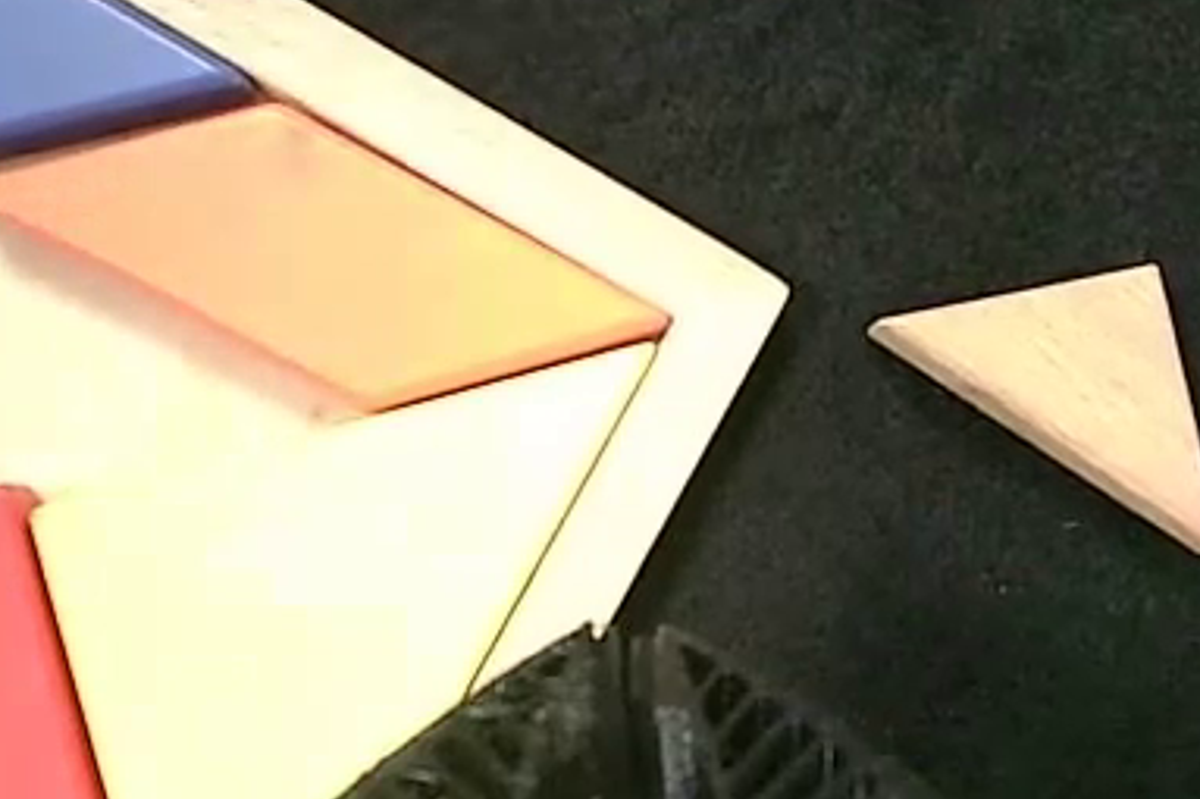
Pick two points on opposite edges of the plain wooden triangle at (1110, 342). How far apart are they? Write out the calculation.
True size ≈ 2.5 cm
Edge pixels: (1040, 449), (1157, 271)
Apparent size = sqrt((1157 - 1040)^2 + (449 - 271)^2) = 213 px
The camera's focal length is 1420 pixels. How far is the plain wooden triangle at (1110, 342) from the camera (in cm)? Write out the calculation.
Distance from the camera = focal length * true size / apparent size = 1420 * 2.5 / 213 = 16.7 cm
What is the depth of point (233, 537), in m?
0.159
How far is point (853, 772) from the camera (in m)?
0.113
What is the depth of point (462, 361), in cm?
16.2
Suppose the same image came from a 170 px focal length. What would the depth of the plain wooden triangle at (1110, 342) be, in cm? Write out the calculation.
Distance from the camera = focal length * true size / apparent size = 170 * 2.5 / 213 = 2.0 cm
